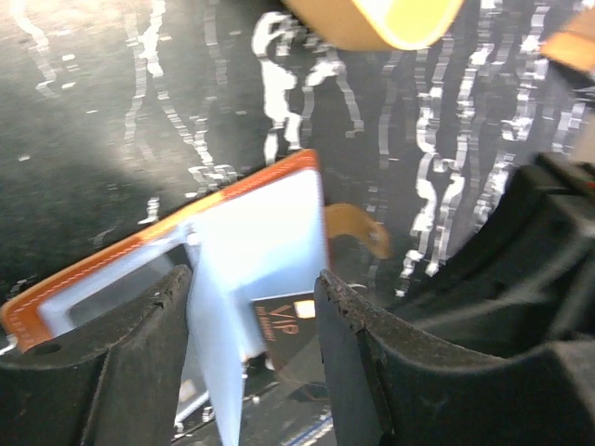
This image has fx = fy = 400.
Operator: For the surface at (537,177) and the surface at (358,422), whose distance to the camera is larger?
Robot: surface at (537,177)
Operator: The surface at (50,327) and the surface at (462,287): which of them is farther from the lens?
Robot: surface at (462,287)
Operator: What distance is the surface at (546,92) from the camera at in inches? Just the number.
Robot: 16.4
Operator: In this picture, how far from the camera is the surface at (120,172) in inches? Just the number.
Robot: 6.1
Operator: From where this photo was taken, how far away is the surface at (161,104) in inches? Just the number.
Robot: 6.2
